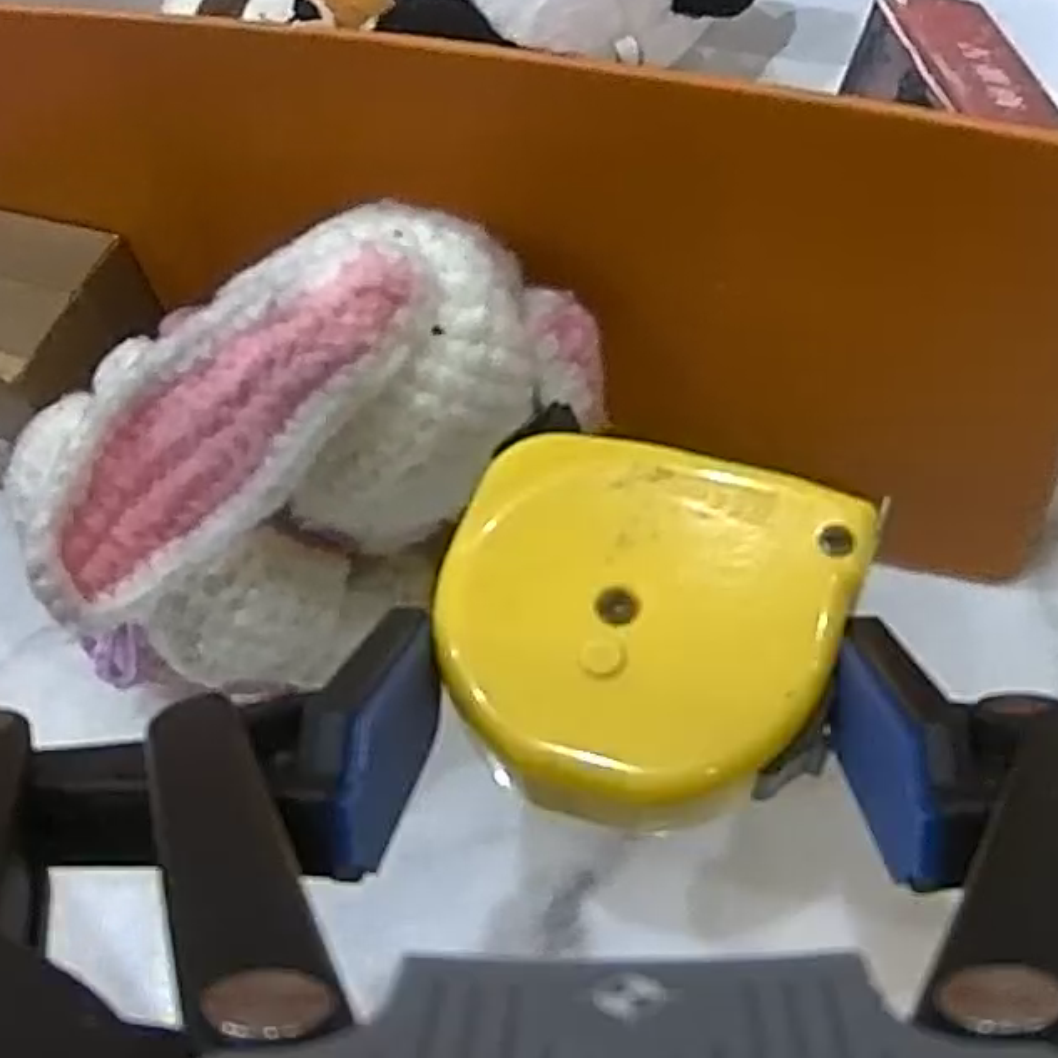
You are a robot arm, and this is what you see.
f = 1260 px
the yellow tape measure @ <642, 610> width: 2 inches
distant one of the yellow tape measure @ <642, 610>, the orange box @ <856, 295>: the orange box
